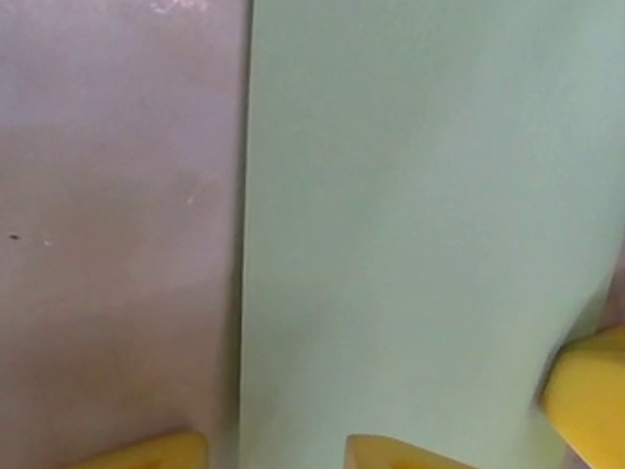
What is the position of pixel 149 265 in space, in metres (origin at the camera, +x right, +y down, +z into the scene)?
(-0.018, 0.003, 0.079)

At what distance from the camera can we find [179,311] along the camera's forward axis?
0.276 feet

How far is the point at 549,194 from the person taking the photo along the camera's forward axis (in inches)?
5.22

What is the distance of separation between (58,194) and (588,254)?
0.376ft

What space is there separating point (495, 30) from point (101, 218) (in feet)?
0.213

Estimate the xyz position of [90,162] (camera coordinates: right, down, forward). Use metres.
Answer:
(-0.022, -0.007, 0.070)

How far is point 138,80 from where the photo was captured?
2.80 inches

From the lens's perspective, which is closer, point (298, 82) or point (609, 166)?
point (298, 82)

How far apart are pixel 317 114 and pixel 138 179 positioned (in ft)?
0.081

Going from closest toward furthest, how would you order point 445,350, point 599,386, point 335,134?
point 335,134
point 445,350
point 599,386

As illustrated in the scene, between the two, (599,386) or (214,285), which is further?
(599,386)

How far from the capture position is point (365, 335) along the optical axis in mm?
110

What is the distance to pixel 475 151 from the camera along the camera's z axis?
0.113 metres

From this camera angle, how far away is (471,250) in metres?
0.121

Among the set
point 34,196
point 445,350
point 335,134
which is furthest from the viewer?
point 445,350

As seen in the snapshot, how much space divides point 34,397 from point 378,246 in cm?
5.1

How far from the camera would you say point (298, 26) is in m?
0.082

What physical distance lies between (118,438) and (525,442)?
0.340 ft

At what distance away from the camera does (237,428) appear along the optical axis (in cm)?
9.7

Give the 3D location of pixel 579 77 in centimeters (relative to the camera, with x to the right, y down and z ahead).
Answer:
(4.6, -2.7, 12.7)

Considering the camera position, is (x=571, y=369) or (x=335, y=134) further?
(x=571, y=369)

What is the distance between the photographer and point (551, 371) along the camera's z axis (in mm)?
157
